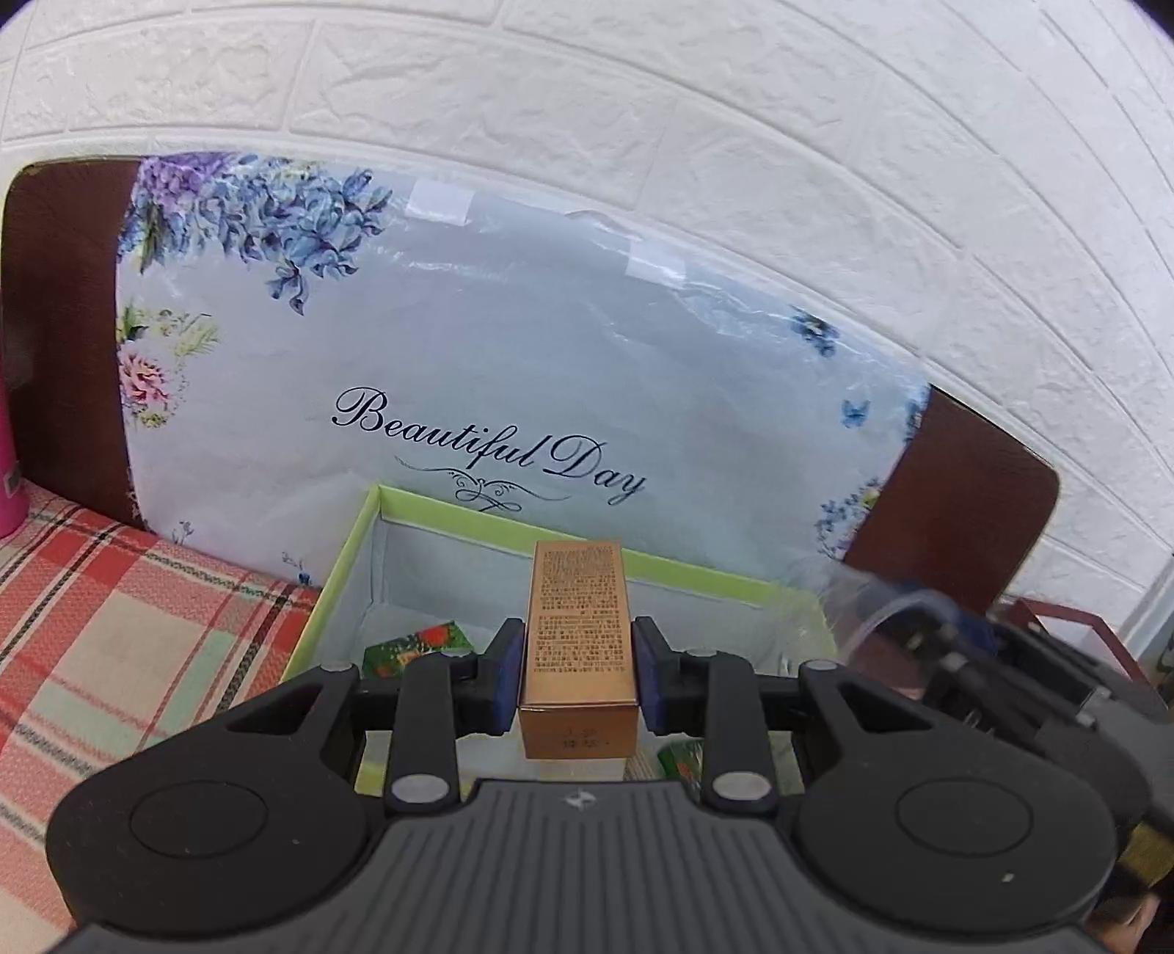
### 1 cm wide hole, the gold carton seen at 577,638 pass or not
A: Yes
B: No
B

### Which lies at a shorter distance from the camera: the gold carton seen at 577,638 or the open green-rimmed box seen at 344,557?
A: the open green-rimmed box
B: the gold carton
B

